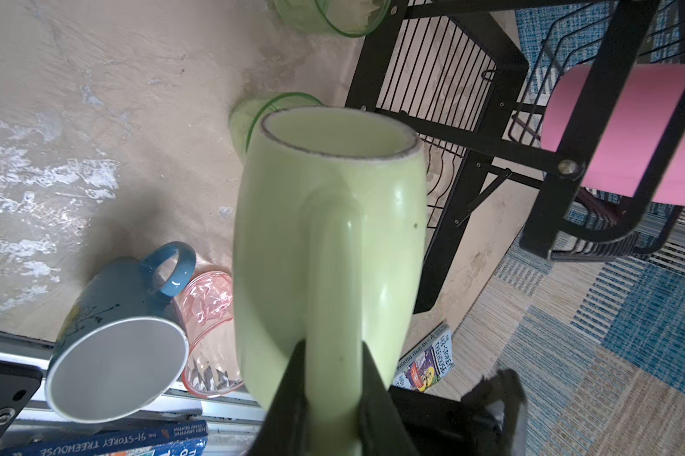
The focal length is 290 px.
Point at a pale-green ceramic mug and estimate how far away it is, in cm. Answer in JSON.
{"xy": [328, 250], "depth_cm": 7.0}
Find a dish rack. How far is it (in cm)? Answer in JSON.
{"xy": [443, 76], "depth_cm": 43.2}
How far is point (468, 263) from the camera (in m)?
0.688
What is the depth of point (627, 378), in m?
0.605
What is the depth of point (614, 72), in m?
0.159
